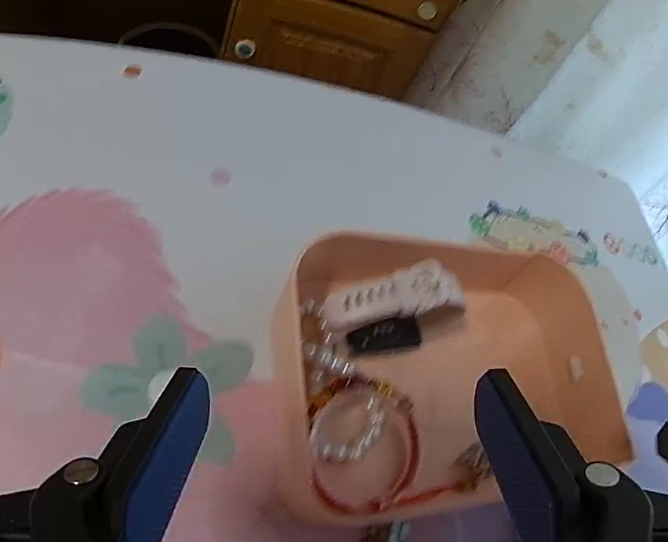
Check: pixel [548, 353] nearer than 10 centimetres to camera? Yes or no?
No.
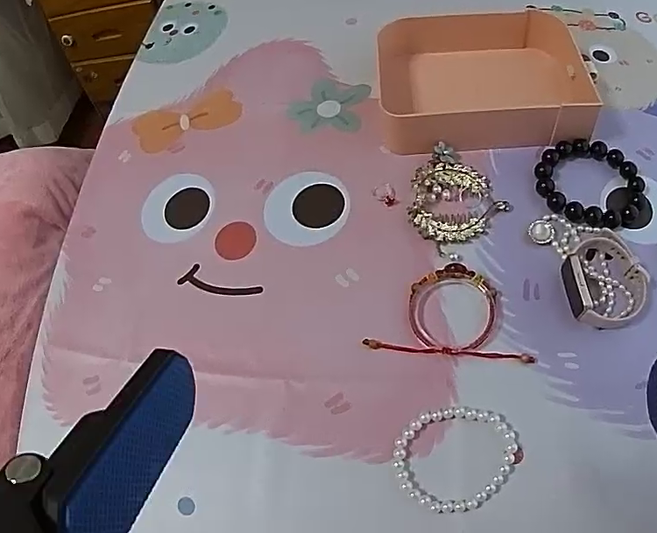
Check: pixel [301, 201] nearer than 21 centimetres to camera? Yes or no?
No.
